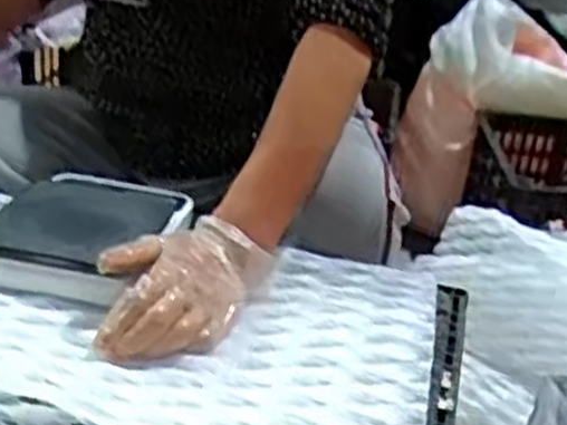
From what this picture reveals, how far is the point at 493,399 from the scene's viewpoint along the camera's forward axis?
1.074m

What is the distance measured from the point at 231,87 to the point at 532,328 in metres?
0.494

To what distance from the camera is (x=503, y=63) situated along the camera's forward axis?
5.725ft

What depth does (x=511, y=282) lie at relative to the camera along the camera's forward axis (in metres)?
1.172

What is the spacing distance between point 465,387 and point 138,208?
51.5cm

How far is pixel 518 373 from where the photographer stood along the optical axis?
108.7 centimetres

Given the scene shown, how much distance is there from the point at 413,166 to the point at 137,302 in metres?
1.336

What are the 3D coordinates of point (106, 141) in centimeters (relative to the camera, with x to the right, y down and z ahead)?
(-20.8, -8.4, 102.7)

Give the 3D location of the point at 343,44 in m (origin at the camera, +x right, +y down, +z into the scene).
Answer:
(0.053, -0.150, 0.774)

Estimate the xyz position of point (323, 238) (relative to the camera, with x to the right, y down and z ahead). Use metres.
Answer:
(0.040, 0.026, 0.878)

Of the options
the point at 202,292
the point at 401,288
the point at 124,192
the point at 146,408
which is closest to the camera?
the point at 146,408

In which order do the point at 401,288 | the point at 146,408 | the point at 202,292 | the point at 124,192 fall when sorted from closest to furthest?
1. the point at 146,408
2. the point at 202,292
3. the point at 401,288
4. the point at 124,192

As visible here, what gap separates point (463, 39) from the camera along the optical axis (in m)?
1.768

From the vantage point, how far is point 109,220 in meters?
0.796

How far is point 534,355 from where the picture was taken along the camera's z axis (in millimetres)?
1095

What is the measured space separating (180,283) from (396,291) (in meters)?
0.195

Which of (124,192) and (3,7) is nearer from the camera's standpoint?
(124,192)

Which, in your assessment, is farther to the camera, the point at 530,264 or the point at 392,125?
the point at 392,125

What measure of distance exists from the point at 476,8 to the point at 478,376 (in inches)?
35.96

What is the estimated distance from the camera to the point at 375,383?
25.12 inches

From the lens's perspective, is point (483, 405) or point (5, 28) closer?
point (483, 405)

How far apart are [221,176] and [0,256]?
35.9 centimetres

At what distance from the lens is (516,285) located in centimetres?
116.4
